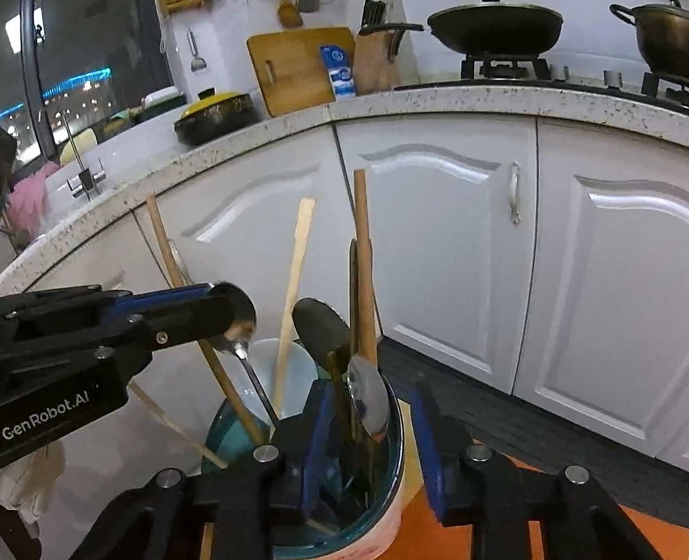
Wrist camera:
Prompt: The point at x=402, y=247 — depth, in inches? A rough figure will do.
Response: 30 in

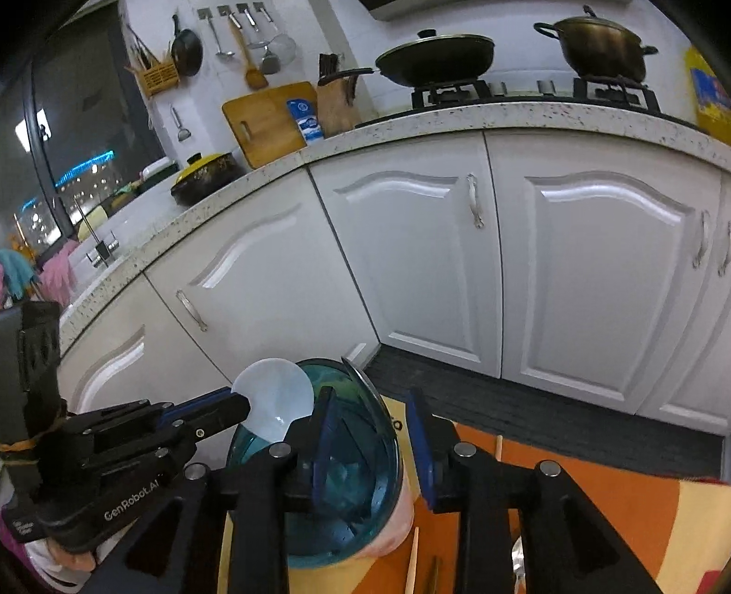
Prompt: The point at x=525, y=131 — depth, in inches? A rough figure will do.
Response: 13 in

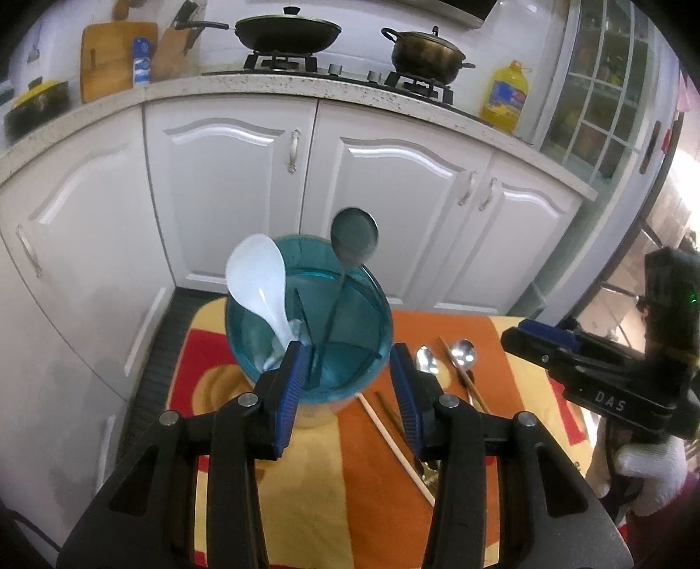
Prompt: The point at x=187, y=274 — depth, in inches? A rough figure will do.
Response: 32 in

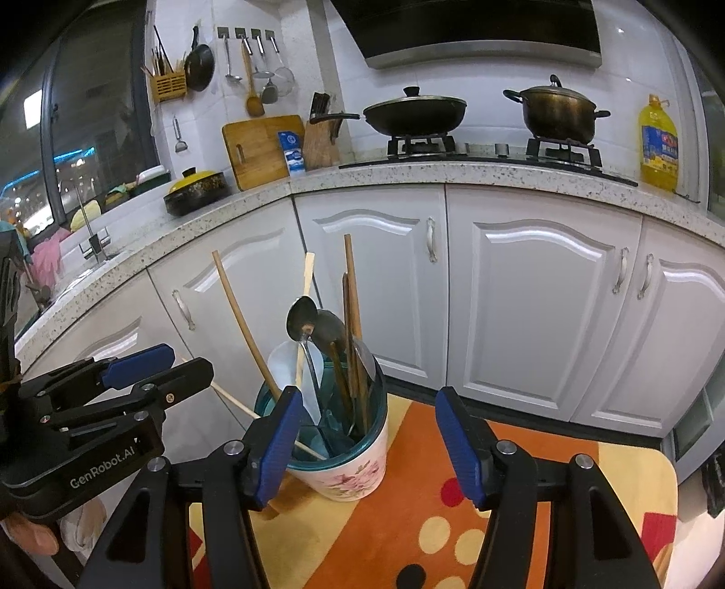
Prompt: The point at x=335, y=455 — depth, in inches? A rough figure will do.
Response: 10 in

